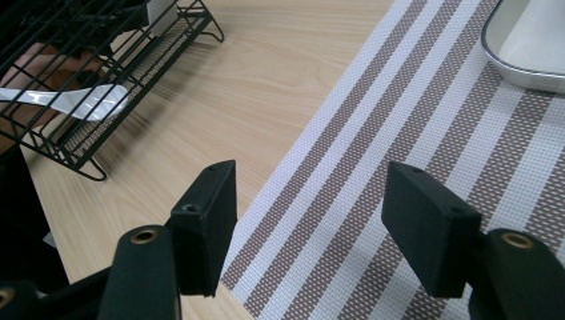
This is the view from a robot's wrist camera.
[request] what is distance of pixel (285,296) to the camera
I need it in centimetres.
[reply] ~15.0 cm
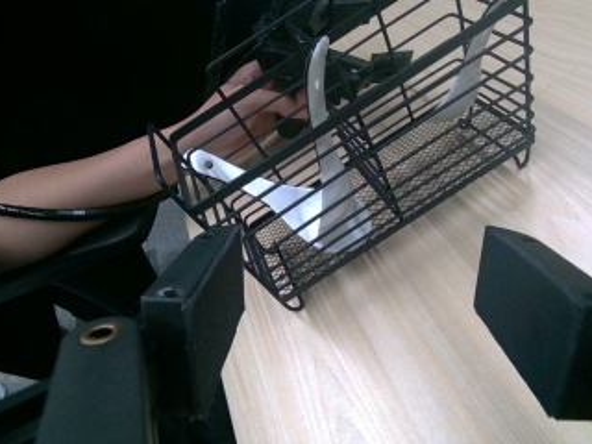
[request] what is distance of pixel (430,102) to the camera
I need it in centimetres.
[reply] ~36.3 cm
